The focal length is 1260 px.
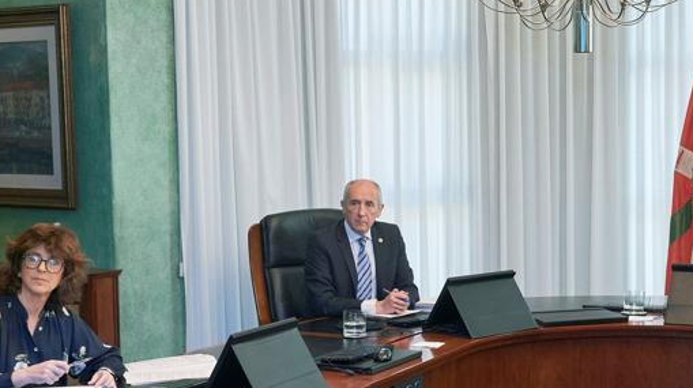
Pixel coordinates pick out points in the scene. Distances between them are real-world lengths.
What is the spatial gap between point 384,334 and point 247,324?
1923 mm

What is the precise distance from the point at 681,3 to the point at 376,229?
2.69 metres

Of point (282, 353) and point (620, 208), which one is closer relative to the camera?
point (282, 353)

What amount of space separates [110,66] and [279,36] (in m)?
1.12

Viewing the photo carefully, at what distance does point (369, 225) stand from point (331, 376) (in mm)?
1472

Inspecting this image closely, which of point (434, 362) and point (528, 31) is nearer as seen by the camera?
point (434, 362)

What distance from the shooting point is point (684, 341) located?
488 centimetres

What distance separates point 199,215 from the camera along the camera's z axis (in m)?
6.31

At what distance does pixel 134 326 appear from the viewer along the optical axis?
606cm

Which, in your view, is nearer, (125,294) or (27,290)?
(27,290)

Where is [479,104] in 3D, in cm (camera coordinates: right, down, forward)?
(79, -53, 747)

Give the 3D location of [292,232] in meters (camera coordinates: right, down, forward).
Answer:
(-0.23, 0.17, 5.46)

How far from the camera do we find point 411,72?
7.32 meters

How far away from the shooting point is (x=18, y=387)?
12.3ft

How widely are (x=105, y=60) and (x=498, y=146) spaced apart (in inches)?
101

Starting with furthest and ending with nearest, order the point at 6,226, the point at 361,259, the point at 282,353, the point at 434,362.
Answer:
the point at 6,226, the point at 361,259, the point at 434,362, the point at 282,353

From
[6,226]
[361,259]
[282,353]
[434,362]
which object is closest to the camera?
[282,353]

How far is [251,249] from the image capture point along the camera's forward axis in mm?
5392

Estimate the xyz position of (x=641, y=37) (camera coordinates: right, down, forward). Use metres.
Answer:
(1.73, -0.91, 7.38)

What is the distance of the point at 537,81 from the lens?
7.52m

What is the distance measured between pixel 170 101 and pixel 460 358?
92.2 inches

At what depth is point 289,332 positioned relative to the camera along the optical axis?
12.1 feet

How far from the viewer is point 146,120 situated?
613cm
